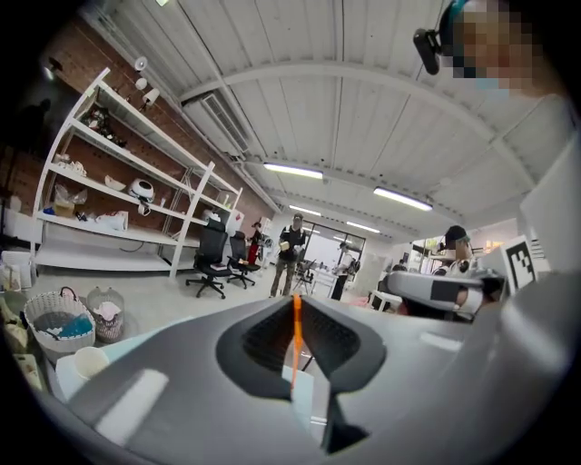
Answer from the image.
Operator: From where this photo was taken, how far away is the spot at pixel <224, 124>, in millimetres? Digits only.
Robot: 1724
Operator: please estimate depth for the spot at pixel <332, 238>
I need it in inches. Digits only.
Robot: 200
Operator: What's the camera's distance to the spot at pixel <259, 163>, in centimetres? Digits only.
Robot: 292
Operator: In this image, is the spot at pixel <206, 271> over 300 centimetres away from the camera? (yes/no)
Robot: no
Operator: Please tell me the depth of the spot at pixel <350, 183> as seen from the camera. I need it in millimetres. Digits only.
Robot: 2487
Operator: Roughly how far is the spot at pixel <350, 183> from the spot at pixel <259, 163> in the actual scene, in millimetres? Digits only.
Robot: 2069
